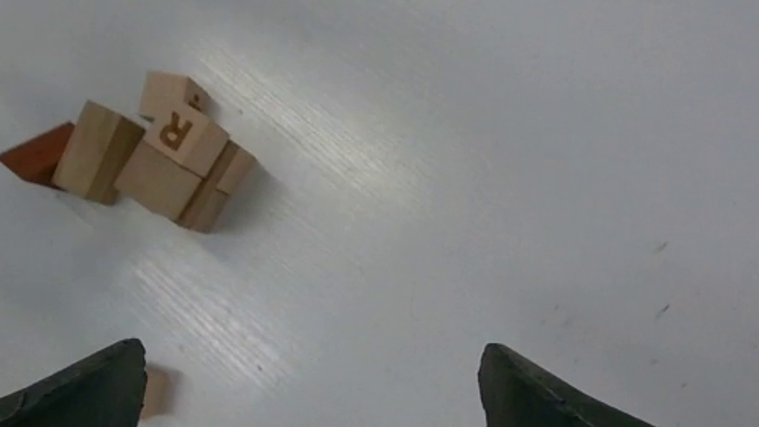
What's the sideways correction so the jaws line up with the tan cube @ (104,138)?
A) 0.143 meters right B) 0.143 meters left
B)
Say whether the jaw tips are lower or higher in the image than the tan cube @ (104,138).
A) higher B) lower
B)
